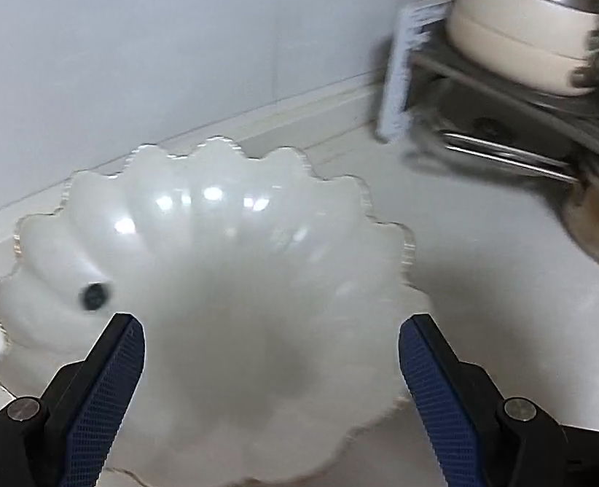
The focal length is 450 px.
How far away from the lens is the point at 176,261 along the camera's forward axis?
0.36 meters

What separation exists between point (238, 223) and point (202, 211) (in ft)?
0.10

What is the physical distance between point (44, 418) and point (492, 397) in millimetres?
88

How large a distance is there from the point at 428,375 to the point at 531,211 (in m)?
0.42

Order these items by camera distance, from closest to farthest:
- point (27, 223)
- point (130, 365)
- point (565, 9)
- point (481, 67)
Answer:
point (130, 365)
point (27, 223)
point (565, 9)
point (481, 67)

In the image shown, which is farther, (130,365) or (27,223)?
(27,223)

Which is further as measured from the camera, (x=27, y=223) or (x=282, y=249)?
(x=282, y=249)

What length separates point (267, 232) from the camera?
1.211 ft

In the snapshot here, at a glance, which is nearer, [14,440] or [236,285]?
[14,440]

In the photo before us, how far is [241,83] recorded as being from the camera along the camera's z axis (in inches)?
15.58

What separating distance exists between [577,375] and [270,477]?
266mm

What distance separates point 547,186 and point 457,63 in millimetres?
207

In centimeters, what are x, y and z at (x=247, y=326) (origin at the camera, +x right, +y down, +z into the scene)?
(-3.7, 6.0, 32.1)

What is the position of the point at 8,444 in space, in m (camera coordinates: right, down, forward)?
(-0.050, 0.037, 0.061)

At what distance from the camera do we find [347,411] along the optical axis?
246 mm

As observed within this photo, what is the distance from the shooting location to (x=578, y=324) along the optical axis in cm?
34.3

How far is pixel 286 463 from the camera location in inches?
8.35

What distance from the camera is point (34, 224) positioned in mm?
287

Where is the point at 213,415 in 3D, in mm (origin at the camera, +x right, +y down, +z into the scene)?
(-53, 111, 267)

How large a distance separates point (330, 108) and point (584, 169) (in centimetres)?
28.1

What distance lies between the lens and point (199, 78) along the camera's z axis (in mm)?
362

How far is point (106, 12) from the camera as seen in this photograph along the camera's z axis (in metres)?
0.27

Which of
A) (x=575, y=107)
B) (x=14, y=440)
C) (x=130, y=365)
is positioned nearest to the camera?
(x=14, y=440)
